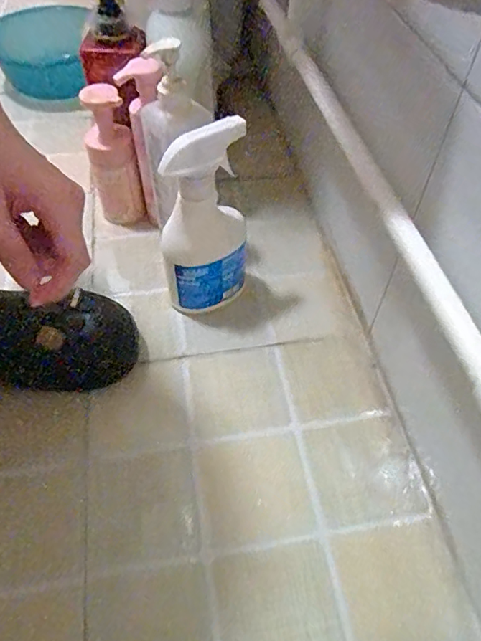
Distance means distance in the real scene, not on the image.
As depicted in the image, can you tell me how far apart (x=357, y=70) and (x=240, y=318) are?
0.954 feet

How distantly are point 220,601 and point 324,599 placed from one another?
8.4cm

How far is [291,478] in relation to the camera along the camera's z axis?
1.499 ft

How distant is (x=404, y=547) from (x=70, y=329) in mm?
368

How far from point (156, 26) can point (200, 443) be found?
0.450 metres

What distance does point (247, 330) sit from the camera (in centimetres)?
56.4

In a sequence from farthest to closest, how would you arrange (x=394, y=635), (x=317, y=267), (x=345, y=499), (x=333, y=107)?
1. (x=317, y=267)
2. (x=333, y=107)
3. (x=345, y=499)
4. (x=394, y=635)

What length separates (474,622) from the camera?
383 mm

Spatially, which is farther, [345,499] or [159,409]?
[159,409]

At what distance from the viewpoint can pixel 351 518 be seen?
1.415ft

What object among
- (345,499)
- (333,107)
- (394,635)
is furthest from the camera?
(333,107)

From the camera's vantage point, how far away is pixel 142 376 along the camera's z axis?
518mm

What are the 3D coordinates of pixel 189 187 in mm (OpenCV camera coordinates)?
(-49, -126, 468)

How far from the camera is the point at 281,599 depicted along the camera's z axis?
0.398m

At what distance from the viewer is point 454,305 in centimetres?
33.5

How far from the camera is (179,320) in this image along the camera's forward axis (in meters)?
0.565

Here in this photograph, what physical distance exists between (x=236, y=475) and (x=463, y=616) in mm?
212

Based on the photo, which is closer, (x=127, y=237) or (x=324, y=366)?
(x=324, y=366)

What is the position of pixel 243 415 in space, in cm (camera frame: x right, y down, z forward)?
(0.3, 9.6, 49.8)

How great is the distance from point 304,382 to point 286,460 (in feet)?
0.298

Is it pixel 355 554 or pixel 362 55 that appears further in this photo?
pixel 362 55

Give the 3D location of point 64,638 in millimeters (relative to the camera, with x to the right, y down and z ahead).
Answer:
(-136, 246, 382)

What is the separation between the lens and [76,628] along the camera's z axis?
1.267 ft
